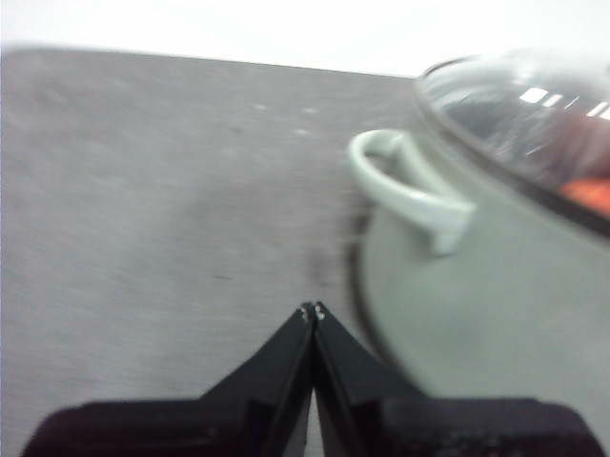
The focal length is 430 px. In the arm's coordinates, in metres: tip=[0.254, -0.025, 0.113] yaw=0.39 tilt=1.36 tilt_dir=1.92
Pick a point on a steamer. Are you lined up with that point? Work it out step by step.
Steamer: pixel (486, 296)
Spot straight below the gripper: below the image
Offset right in the image ≈ 0.075 m
Offset up in the image ≈ 0.038 m
Image right, in the arm's axes = (cos(yaw), sin(yaw)) = (cos(0.39), sin(0.39)) = (0.925, 0.380)
Image up, in the arm's axes = (-sin(yaw), cos(yaw)) = (-0.380, 0.925)
Move = offset right * image right + offset up * image up = 0.075 * (0.925, 0.380) + 0.038 * (-0.380, 0.925) = (0.055, 0.064) m
Goal = tip + move = (0.254, -0.025) + (0.055, 0.064) = (0.309, 0.039) m
Length of the move = sqrt(0.055^2 + 0.064^2) = 0.084 m
Lined up (within 0.02 m)? 0.084 >= 0.02, so no
